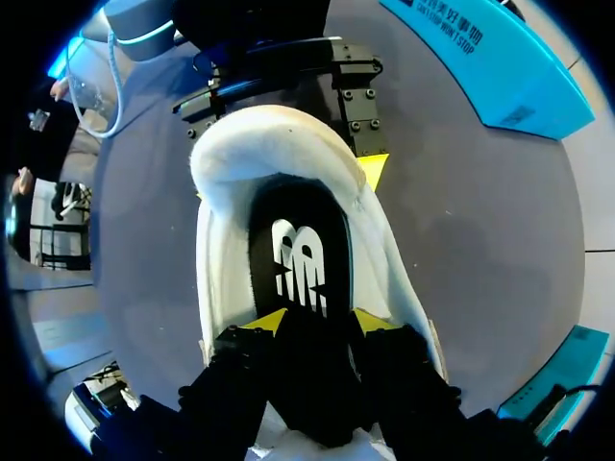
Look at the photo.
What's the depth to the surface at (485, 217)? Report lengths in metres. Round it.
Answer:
0.15 m
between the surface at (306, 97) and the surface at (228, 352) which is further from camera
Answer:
the surface at (306, 97)
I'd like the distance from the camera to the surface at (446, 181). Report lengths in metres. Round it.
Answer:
0.15 m
